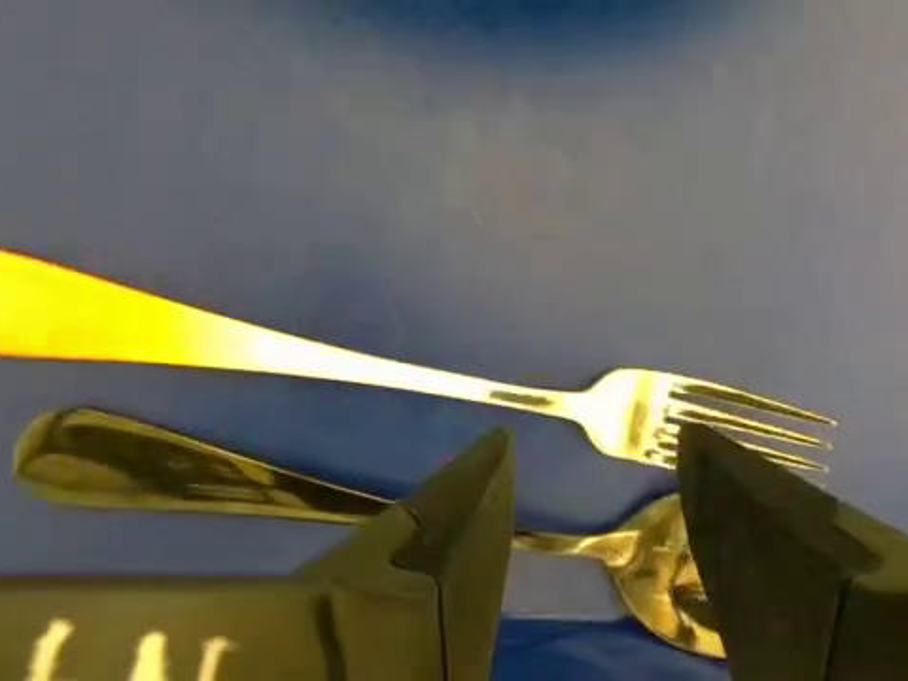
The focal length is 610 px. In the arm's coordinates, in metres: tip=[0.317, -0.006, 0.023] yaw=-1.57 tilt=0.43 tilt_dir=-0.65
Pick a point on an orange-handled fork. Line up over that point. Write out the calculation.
Orange-handled fork: at (305, 356)
Going straight down, the gripper lands at: (543, 422)
Error right in the image ~ -0.051 m
Error up in the image ~ 0.016 m
Image right, in the arm's axes = (cos(yaw), sin(yaw)) = (cos(-1.57), sin(-1.57)) = (0.001, -1.000)
Image up, in the arm's axes = (-sin(yaw), cos(yaw)) = (1.000, 0.001)
Move = error right * image right + error up * image up = -0.051 * (0.001, -1.000) + 0.016 * (1.000, 0.001) = (0.016, 0.051) m
New position = tip + move = (0.317, -0.006) + (0.016, 0.051) = (0.333, 0.045) m
Length of the move = sqrt(0.016**2 + 0.051**2) = 0.053 m
Already lined up (within 0.02 m)? 0.053 >= 0.02, so no
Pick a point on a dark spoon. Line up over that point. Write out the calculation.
Dark spoon: at (192, 471)
Going straight down, the gripper lands at: (543, 422)
Error right in the image ~ -0.072 m
Error up in the image ~ -0.006 m
Image right, in the arm's axes = (cos(yaw), sin(yaw)) = (cos(-1.57), sin(-1.57)) = (0.001, -1.000)
Image up, in the arm's axes = (-sin(yaw), cos(yaw)) = (1.000, 0.001)
Move = error right * image right + error up * image up = -0.072 * (0.001, -1.000) + (-0.006) * (1.000, 0.001) = (-0.006, 0.072) m
New position = tip + move = (0.317, -0.006) + (-0.006, 0.072) = (0.311, 0.066) m
Length of the move = sqrt((-0.006)**2 + 0.072**2) = 0.072 m
Already lined up (within 0.02 m)? 0.072 >= 0.02, so no
